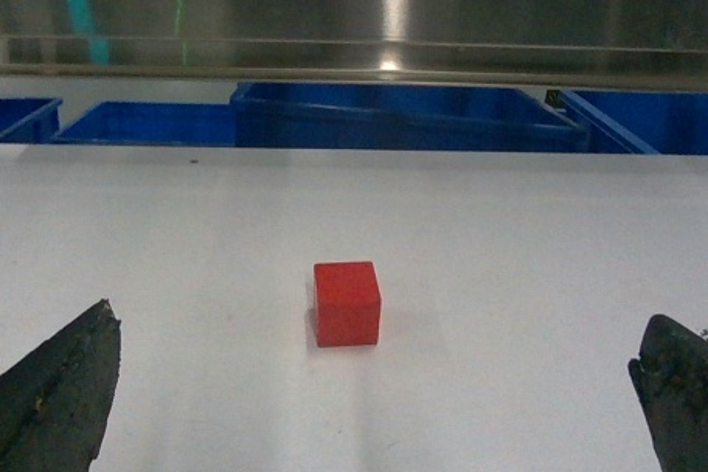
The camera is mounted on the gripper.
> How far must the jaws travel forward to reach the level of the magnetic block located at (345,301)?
193 millimeters
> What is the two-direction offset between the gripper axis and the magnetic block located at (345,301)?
right: 1 millimeter; down: 160 millimeters
